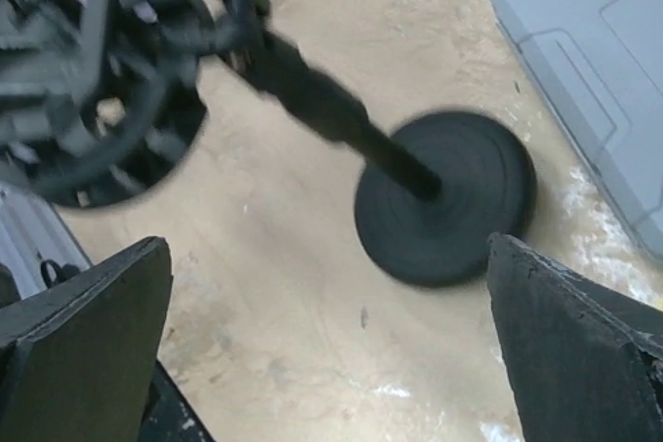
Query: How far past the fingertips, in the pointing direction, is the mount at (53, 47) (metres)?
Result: Around 0.12 metres forward.
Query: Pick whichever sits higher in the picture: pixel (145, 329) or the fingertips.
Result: In the picture, the fingertips appear higher than pixel (145, 329).
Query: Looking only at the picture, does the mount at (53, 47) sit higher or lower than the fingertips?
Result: The mount at (53, 47) is higher in the picture.
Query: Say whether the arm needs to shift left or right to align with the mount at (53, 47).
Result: Hmm, left.
